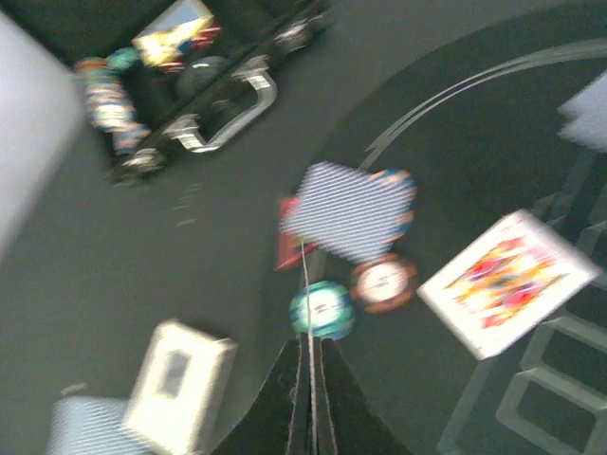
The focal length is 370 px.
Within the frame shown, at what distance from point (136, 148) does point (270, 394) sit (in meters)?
0.389

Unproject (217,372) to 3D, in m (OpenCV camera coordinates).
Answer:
(-0.069, 0.120, 0.309)

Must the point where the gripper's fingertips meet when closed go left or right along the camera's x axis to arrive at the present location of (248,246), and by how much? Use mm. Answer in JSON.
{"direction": "left", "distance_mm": 49}

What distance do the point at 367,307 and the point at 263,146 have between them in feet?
0.639

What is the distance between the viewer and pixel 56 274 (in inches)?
17.00

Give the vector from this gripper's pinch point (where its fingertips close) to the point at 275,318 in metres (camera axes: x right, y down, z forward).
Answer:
(-0.023, 0.041, 0.211)

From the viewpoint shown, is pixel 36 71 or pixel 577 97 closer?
pixel 577 97

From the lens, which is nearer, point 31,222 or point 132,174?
point 132,174

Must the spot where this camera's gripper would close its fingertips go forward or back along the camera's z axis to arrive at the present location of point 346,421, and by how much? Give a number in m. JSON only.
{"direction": "back", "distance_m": 0.041}

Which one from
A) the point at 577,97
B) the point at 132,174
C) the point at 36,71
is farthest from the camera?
the point at 36,71

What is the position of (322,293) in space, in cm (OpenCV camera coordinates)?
(1.8, 5.0, 28.7)

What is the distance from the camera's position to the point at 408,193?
0.961 ft

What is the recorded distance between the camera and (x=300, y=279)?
12.19 inches

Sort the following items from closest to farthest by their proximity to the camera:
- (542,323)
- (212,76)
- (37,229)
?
(542,323) → (212,76) → (37,229)

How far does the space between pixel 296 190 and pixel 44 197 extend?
37.1 cm

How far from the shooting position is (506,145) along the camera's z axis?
0.919ft

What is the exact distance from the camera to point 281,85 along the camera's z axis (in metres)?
0.391

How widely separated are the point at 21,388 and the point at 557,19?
618mm

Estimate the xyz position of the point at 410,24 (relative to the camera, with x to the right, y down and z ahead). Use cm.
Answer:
(10.6, -19.6, 35.3)

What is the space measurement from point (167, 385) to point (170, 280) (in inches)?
3.93

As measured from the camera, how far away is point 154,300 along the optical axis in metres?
0.363

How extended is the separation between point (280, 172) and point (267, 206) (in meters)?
0.035

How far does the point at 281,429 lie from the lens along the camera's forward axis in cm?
5.3

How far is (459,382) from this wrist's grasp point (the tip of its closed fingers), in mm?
192

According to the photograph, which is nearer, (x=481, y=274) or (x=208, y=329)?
(x=481, y=274)

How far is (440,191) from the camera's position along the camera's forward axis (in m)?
0.289

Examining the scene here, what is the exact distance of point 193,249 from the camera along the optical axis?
0.365m
